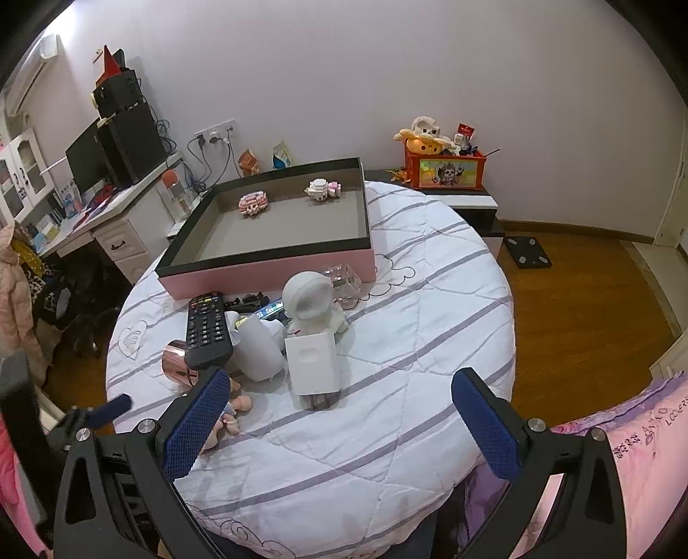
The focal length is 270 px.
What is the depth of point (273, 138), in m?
1.078
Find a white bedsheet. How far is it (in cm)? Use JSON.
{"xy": [345, 480], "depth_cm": 16.5}
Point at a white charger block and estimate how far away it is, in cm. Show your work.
Pixel: (311, 356)
Edge pixels: (309, 335), (317, 394)
Apparent size = √((317 − 309)² + (394 − 335)²) = 60 px
Real size ≈ 4.9 cm
Depth = focal length × real size ÷ apparent size = 270 × 4.9 ÷ 60 = 22.1 cm
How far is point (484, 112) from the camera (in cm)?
87.7
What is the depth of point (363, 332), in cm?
25.2
